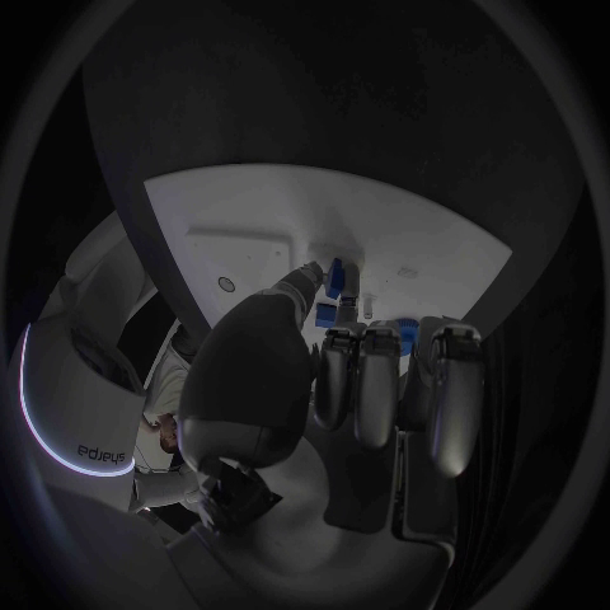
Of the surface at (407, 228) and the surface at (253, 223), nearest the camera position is the surface at (407, 228).
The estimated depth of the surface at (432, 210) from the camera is 0.107 m.
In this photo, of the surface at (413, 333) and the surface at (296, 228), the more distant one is the surface at (413, 333).
